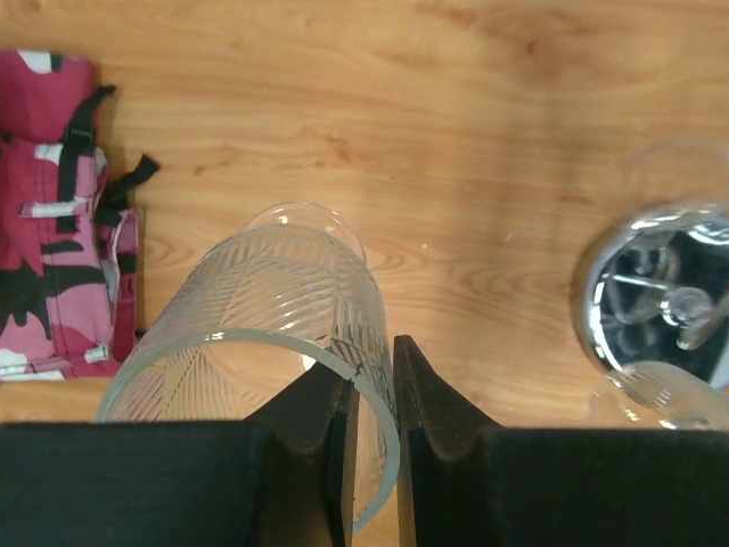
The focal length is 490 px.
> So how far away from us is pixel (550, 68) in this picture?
approx. 36 cm
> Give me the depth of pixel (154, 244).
approx. 40 cm
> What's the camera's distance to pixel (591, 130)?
approx. 36 cm
